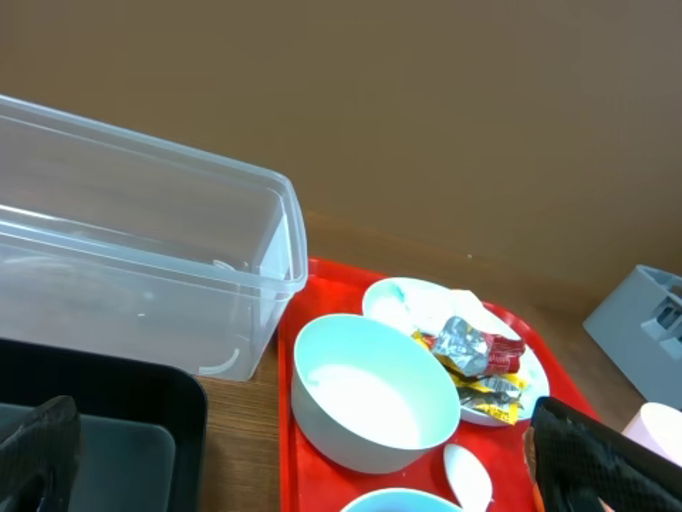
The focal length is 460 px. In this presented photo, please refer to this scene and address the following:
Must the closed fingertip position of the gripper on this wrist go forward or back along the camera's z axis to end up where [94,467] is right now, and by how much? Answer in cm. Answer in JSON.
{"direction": "forward", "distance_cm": 14.0}

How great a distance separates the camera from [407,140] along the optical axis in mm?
602

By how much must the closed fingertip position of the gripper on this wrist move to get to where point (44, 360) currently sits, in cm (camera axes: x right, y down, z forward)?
(-15.2, 2.2, 14.2)

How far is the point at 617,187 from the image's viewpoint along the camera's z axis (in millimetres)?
678

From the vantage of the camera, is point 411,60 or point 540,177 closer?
point 411,60

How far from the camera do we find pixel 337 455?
283mm

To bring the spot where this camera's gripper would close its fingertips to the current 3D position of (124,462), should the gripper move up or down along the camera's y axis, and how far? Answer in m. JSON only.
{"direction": "down", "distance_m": 0.079}

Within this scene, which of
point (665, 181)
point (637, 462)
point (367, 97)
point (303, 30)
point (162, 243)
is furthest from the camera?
point (665, 181)

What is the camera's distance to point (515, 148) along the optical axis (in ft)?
2.062

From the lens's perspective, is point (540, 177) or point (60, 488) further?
point (540, 177)

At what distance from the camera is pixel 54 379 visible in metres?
0.243

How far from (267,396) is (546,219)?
52.8 centimetres

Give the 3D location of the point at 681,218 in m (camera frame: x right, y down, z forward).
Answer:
(0.507, -0.056, 0.720)

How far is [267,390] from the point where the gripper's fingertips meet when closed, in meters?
0.247

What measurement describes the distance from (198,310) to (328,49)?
382 mm

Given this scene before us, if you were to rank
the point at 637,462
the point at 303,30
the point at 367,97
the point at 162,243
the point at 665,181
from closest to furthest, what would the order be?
1. the point at 637,462
2. the point at 162,243
3. the point at 303,30
4. the point at 367,97
5. the point at 665,181

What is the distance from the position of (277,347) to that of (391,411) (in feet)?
0.323

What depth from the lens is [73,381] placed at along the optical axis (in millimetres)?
245

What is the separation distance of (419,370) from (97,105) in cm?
47.5

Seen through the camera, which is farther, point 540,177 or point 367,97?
point 540,177

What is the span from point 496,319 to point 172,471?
14.22 inches

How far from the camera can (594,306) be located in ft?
2.325

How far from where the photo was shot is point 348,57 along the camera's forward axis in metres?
0.542

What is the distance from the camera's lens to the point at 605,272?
75.4cm

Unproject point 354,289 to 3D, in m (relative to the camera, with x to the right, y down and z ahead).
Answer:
(0.013, 0.035, 0.490)

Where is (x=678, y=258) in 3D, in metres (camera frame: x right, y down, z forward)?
(0.530, 0.004, 0.759)

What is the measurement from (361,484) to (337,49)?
45.6 centimetres
